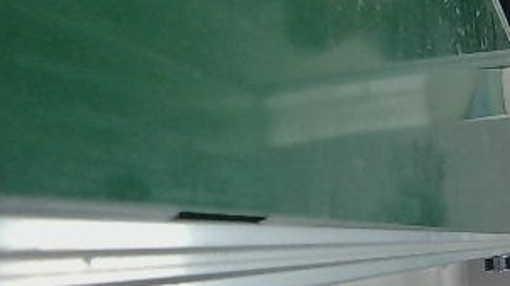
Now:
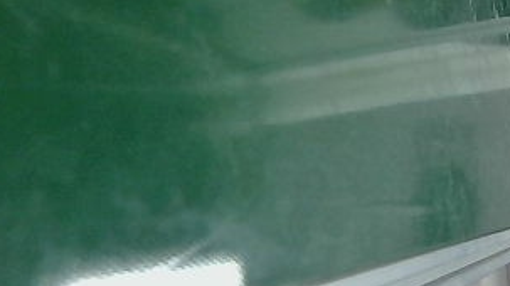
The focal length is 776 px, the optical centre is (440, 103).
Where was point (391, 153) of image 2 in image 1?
[378, 149]
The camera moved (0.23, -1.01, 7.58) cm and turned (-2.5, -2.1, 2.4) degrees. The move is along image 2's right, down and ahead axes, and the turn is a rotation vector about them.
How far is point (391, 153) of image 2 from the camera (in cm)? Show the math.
Same point in image 1: (378, 149)
Lens distortion: small
Without the rotation = (378, 149) rotated by (2.5, 2.1, -2.4) degrees = (408, 117)
Disparity in y = 117 - 153 = -36 px
Pixels from centre = 117 - 103 = 14 px
Depth = (focal length * move down - pixels from centre * move ahead) / disparity = (776 * (-1.01) - 14 * 7.58) / (-36) = (-783.76 - 106.12) / (-36) = -889.88 / (-36) = 24.7 cm
